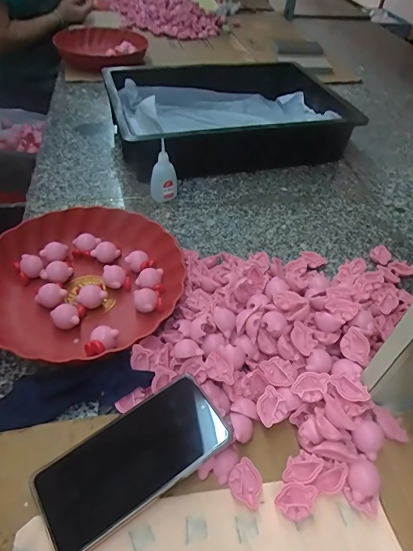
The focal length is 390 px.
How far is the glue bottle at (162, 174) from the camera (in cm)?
62.0
